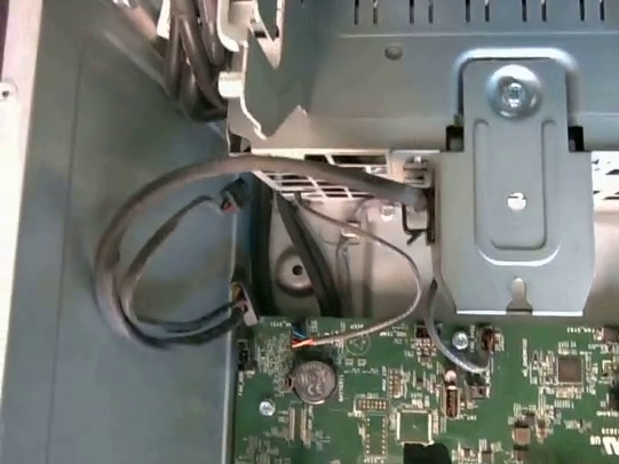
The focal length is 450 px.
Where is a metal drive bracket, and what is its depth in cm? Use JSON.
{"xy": [515, 191], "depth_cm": 14.5}
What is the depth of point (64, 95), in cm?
11.3
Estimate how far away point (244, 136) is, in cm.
15.6
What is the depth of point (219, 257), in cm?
20.5
